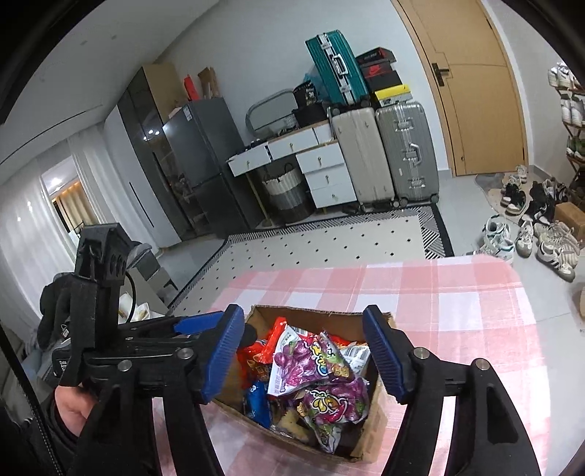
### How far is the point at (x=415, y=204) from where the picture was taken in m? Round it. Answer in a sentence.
The point at (x=415, y=204) sits about 1.5 meters away.

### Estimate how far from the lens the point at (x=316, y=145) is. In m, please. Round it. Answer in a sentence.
The camera is 1.5 meters from the point at (x=316, y=145).

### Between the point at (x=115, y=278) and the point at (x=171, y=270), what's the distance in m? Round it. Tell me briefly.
~2.6 meters

